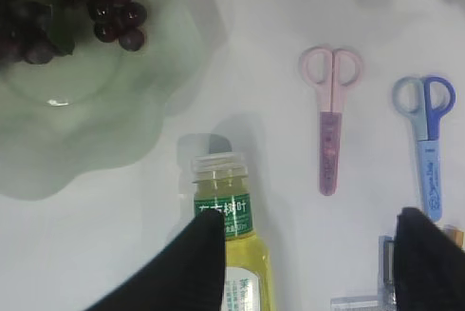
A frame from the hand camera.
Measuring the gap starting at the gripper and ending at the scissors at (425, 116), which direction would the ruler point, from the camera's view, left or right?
Right.
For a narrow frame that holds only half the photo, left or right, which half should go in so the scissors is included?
Right.
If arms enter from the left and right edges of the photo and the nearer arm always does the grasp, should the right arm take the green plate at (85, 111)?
No.
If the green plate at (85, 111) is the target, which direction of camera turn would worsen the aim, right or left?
Right.
